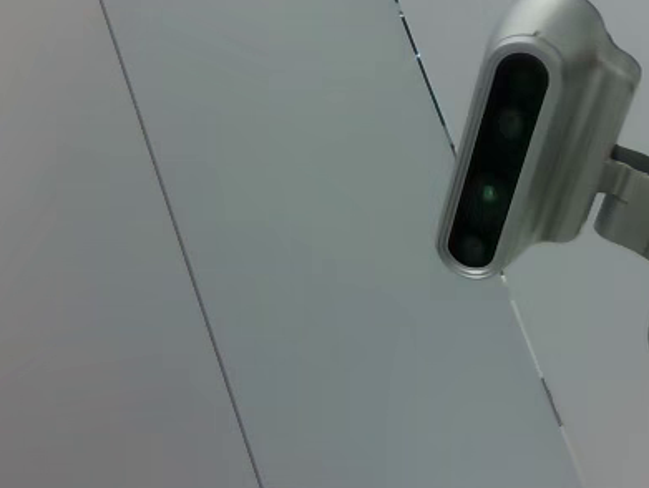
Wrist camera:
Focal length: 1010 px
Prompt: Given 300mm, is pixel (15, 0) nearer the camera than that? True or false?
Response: false

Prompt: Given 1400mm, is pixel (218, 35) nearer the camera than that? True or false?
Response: true

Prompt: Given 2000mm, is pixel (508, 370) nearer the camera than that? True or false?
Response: true

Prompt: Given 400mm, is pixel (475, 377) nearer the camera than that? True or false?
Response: false

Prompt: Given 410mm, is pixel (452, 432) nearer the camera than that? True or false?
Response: false

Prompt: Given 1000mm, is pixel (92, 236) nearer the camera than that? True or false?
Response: true

